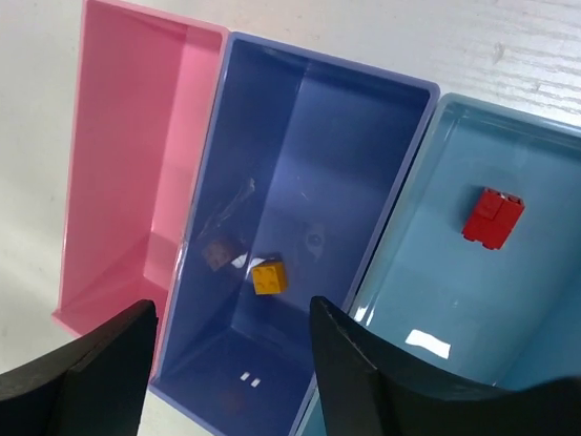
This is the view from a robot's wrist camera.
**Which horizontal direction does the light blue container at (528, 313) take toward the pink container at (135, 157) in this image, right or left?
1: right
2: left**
2

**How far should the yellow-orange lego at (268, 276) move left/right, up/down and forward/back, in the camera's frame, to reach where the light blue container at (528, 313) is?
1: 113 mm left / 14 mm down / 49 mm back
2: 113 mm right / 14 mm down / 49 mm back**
2

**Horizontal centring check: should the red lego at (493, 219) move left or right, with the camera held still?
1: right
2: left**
2

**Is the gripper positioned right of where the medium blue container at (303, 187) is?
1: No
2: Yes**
1

